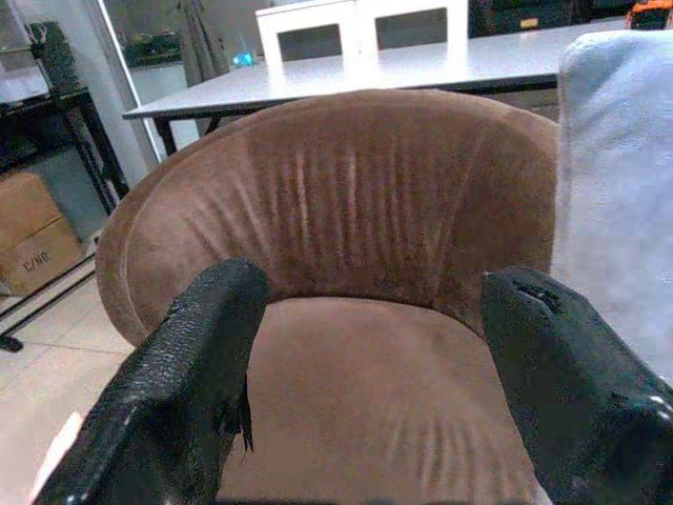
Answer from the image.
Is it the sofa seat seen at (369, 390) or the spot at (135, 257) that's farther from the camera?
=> The spot at (135, 257).
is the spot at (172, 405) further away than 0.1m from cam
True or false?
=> False.
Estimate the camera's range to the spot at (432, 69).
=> Roughly 0.994m.
